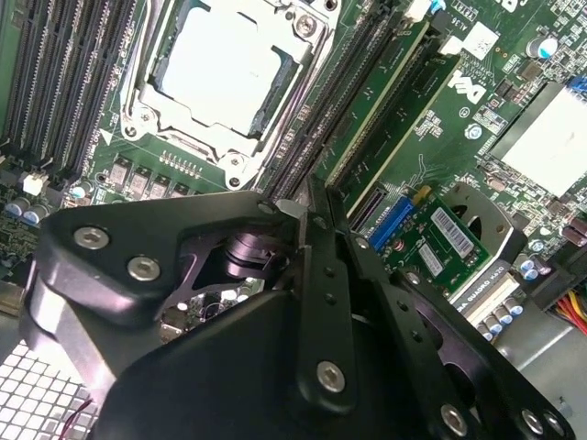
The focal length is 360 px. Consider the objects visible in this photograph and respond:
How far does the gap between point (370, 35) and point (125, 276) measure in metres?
0.143

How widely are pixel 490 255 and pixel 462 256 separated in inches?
0.47

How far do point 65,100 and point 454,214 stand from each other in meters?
0.185

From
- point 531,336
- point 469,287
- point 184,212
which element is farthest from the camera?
point 531,336

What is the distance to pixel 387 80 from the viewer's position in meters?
0.152

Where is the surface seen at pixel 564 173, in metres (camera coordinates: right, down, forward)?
(0.140, -0.022, 0.184)

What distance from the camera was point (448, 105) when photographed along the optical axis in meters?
0.176

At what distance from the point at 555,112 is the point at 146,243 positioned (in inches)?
7.44

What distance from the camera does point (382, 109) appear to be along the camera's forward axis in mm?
175

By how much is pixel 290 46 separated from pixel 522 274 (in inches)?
7.53

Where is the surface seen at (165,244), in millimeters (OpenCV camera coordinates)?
(-29, 6, 82)

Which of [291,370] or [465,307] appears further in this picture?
[465,307]

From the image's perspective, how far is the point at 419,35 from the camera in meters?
0.139

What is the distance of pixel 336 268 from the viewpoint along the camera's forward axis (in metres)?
0.102

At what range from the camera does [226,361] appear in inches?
2.64

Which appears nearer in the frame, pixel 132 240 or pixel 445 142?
pixel 132 240

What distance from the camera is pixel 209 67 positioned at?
0.158 meters

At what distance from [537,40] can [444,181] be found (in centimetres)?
7.5

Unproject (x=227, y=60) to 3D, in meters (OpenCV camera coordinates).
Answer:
(-0.028, -0.068, 0.157)

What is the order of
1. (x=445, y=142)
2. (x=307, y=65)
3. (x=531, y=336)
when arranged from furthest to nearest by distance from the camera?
(x=531, y=336), (x=445, y=142), (x=307, y=65)

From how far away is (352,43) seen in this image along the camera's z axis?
0.160 meters

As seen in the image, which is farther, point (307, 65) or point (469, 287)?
point (307, 65)

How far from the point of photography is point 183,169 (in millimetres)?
188
